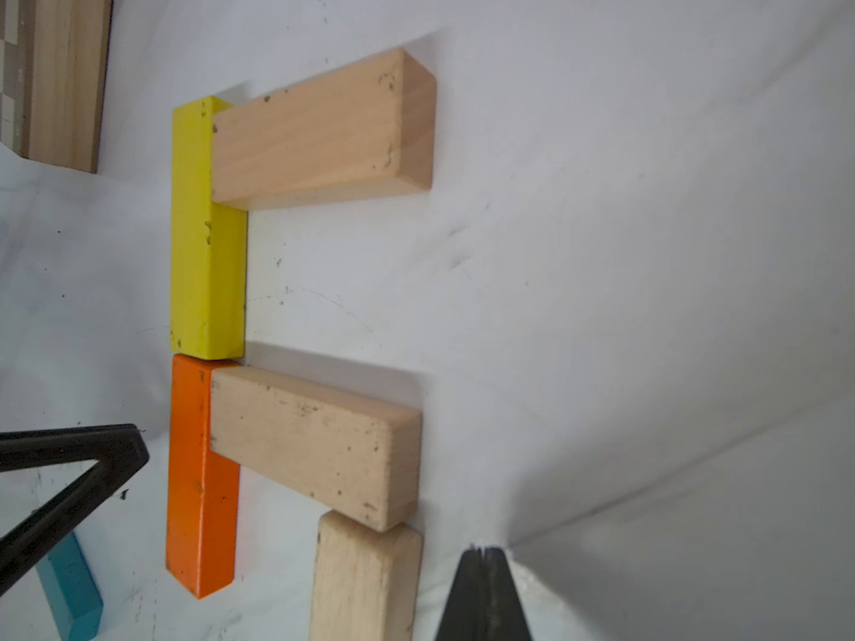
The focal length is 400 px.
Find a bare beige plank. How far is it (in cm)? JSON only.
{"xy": [331, 441], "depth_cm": 11.5}
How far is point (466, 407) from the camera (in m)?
0.11
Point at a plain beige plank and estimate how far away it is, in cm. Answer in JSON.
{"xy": [367, 569], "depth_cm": 10.9}
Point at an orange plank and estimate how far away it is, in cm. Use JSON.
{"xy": [202, 474], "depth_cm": 15.1}
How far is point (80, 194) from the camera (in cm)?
24.3
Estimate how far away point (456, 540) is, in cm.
11.3
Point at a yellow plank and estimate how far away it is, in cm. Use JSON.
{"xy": [206, 298], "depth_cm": 14.5}
